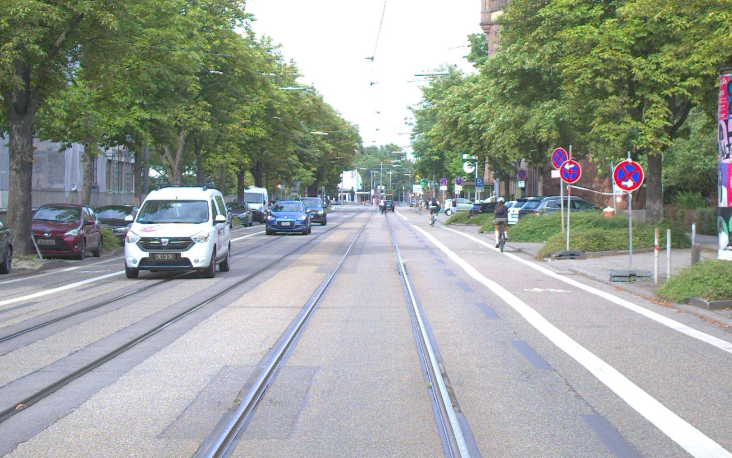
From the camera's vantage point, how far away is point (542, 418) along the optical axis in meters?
10.9

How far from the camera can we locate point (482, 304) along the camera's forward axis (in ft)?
74.6

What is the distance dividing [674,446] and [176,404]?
3.70m

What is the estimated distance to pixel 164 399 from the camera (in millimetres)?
11575

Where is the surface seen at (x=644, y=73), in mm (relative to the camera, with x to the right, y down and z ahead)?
(7617, -4213, 42104)

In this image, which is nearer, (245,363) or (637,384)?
(637,384)

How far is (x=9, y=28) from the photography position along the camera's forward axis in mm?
32869

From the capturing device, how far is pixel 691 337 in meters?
18.0

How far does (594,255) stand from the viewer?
4049 centimetres

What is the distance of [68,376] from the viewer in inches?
518

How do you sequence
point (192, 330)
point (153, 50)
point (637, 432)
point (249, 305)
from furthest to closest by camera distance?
point (153, 50)
point (249, 305)
point (192, 330)
point (637, 432)

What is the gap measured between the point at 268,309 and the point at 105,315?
227cm

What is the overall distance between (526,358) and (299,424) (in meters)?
5.03

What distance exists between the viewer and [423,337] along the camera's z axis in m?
16.9

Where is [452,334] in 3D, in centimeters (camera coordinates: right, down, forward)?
(99, 119, 1759)

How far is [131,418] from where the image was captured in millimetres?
10555

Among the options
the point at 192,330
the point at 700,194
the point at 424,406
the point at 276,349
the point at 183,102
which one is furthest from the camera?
the point at 700,194

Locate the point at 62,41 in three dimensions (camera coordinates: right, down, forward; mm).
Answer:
(-7298, -4470, 37215)

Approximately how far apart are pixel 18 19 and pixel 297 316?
15315mm

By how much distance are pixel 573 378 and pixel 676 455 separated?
12.9 ft

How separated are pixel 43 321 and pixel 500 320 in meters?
5.77

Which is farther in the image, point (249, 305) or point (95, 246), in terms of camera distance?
point (95, 246)

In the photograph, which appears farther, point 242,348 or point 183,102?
point 183,102
